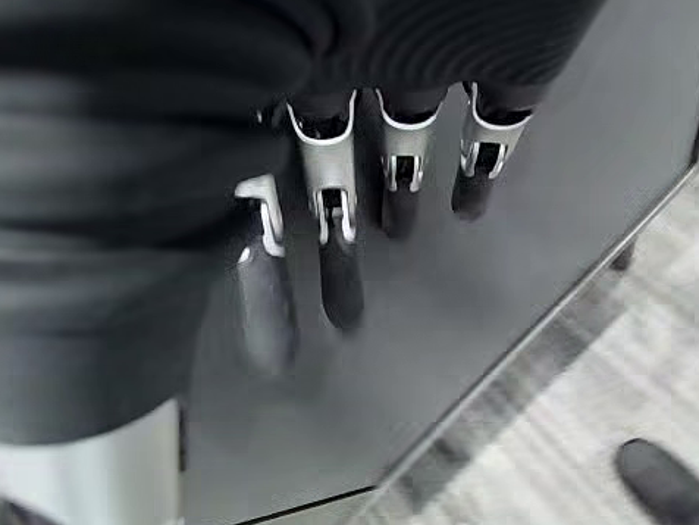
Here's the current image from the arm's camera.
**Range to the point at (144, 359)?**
Its depth is about 6.3 centimeters.

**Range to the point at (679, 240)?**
Its depth is about 56.7 centimeters.

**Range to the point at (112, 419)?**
Its depth is about 6.1 centimeters.

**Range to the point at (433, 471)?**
Its depth is about 62.0 centimeters.

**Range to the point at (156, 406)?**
Its depth is about 6.7 centimeters.

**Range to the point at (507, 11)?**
Its depth is about 7.3 centimeters.

